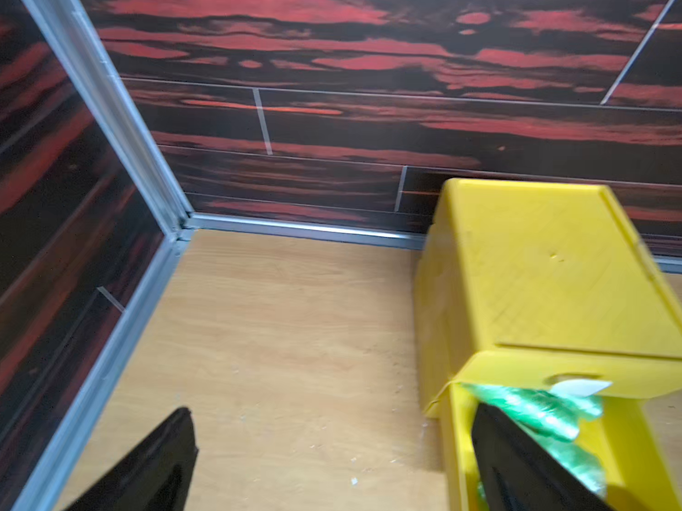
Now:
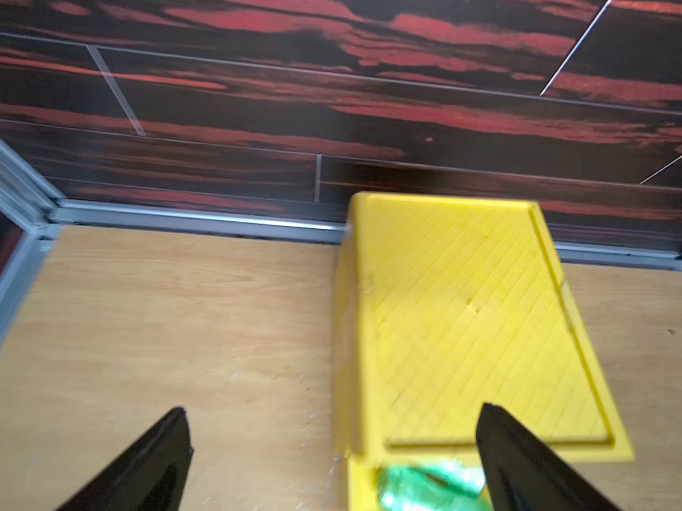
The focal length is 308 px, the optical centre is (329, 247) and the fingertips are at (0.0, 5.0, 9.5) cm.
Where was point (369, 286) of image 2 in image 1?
[468, 239]
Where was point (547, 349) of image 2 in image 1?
[629, 291]
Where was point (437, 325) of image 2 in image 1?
[527, 269]
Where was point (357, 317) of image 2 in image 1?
[459, 260]
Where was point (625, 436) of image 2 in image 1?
out of view
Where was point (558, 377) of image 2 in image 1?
[641, 312]
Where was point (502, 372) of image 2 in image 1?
[589, 304]
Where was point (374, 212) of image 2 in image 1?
[465, 192]
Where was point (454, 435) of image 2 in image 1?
[551, 343]
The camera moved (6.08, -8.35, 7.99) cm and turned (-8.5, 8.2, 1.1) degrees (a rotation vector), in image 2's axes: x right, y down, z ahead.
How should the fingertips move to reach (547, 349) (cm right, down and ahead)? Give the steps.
Match in image 1: (629, 291)
Lens distortion: small
With the camera's turn undone = (629, 291) rotated by (8.5, -8.2, -1.1) degrees = (552, 238)
Parallax in y = 238 - 349 = -111 px
Pixels from centre = 238 - 247 = -9 px
Depth = (focal length * move down - pixels from centre * move ahead) / parallax = (308 * (-8.35) - (-9) * 7.99) / (-111) = (-2571.8 - (-71.91)) / (-111) = -2499.89 / (-111) = 22.5 cm
Right of the camera ~ 15.9 cm
Down from the camera ~ 7.0 cm
Offset = (right, down, depth) - fingertips = (15.9, 7.0, 22.5) - (0.0, 5.0, 9.5) = (15.9, 2.0, 13.0) cm
Between the fingers? no
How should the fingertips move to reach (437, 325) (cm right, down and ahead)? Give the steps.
Match in image 1: (527, 269)
Lens distortion: small
With the camera's turn undone = (527, 269) rotated by (8.5, -8.2, -1.1) degrees = (470, 220)
Parallax in y = 220 - 325 = -105 px
Pixels from centre = 220 - 247 = -27 px
Depth = (focal length * move down - pixels from centre * move ahead) / parallax = (308 * (-8.35) - (-27) * 7.99) / (-105) = (-2571.8 - (-215.73)) / (-105) = -2356.07 / (-105) = 22.4 cm
Right of the camera ~ 7.8 cm
Down from the camera ~ 5.3 cm
Offset = (right, down, depth) - fingertips = (7.8, 5.3, 22.4) - (0.0, 5.0, 9.5) = (7.8, 0.3, 12.9) cm
Between the fingers? no
